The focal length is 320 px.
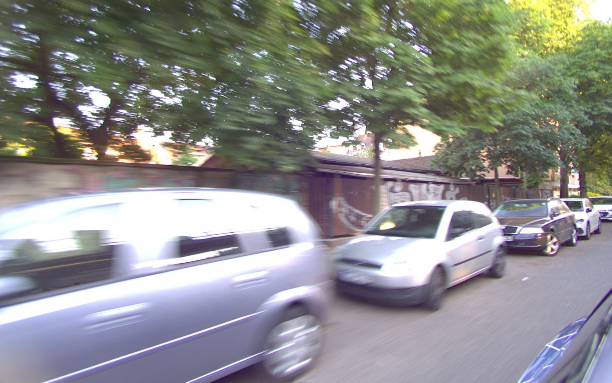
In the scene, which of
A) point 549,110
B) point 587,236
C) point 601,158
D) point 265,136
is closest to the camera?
point 265,136

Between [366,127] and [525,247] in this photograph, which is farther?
[525,247]

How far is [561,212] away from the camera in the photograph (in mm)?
8558

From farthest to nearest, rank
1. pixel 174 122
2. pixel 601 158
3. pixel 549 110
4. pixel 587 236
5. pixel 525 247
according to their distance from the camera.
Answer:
pixel 601 158, pixel 549 110, pixel 587 236, pixel 525 247, pixel 174 122

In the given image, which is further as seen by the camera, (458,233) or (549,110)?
(549,110)

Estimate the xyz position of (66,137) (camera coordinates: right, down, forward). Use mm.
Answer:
(-5882, -1202, 7911)

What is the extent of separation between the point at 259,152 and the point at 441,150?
15767 mm

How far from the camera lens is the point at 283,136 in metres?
6.06

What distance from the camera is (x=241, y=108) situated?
4859mm

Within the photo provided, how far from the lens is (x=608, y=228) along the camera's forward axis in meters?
14.1

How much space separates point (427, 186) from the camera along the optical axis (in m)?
12.7

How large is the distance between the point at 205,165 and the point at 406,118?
19.5 ft

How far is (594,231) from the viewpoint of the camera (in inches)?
511

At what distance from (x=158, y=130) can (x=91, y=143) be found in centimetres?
558

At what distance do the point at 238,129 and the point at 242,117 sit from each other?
0.70 meters

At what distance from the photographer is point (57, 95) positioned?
6593 millimetres

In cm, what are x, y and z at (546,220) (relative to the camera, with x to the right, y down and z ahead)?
(617, 80, 799)

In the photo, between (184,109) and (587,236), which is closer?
(184,109)

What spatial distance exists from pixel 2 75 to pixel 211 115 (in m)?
2.87

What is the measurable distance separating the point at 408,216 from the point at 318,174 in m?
4.42

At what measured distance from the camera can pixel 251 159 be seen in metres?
5.78

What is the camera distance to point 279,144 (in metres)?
6.07

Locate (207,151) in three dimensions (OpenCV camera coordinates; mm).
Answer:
(-1626, -599, 5485)
